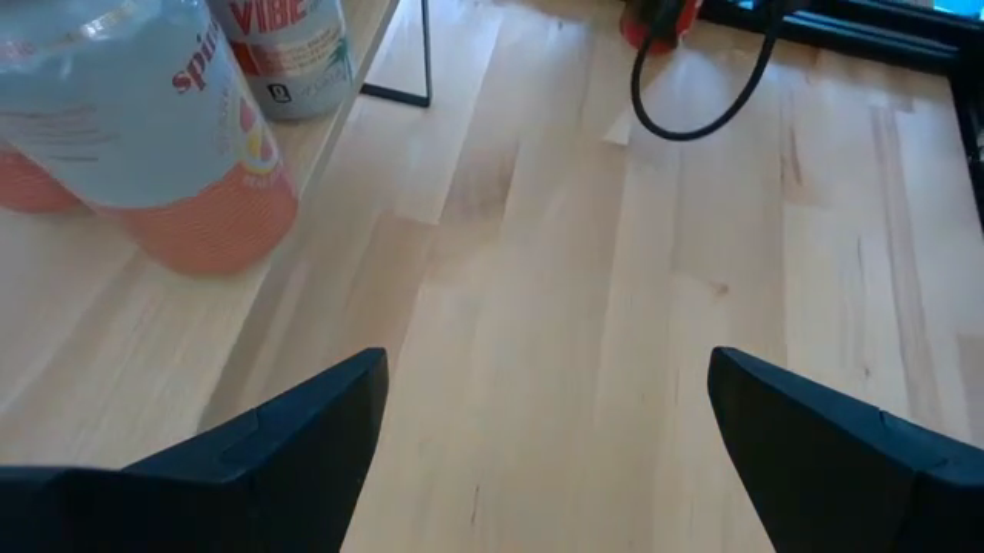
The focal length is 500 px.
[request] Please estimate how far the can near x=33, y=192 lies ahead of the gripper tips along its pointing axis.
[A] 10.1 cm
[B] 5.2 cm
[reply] [A] 10.1 cm
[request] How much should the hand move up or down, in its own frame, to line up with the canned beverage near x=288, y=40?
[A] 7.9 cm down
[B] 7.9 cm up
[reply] [B] 7.9 cm up
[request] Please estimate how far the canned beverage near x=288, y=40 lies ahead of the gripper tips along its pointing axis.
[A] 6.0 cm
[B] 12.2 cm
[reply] [B] 12.2 cm
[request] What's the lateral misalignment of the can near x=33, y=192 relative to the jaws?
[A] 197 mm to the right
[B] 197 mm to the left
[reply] [B] 197 mm to the left
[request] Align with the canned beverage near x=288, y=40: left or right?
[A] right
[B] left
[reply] [B] left
